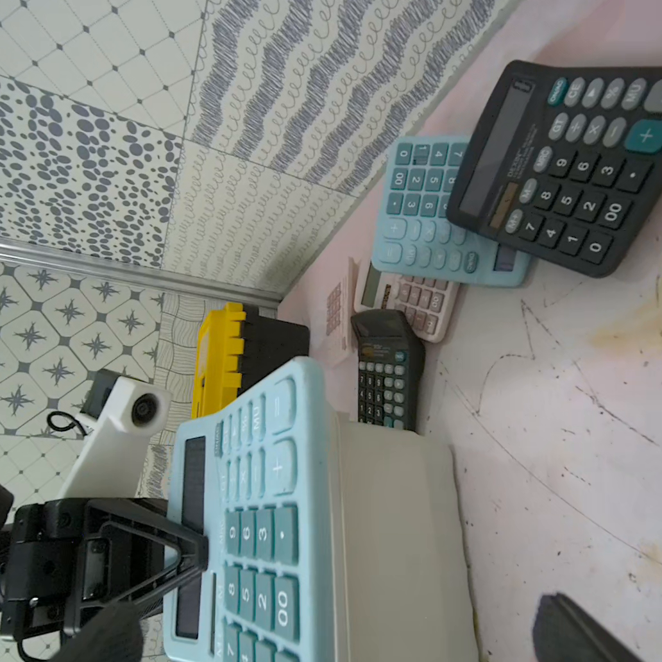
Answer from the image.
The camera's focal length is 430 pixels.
If a plate must go to the left of both the smaller black calculator at (387, 343) and the light blue calculator at (250, 621) in the image, which one must it go beside, the light blue calculator at (250, 621) or the smaller black calculator at (387, 343)?
Answer:
The light blue calculator
Suppose a detector swapped the horizontal pixel positions of the light blue calculator at (250, 621) and the smaller black calculator at (387, 343), with x growing rightward. Would the x-value it gives the smaller black calculator at (387, 343) be too large or too small?
Answer:
Too small
Towing the smaller black calculator at (387, 343) and the light blue calculator at (250, 621) away from the lens together, is the light blue calculator at (250, 621) the trailing one?
Answer:
Yes
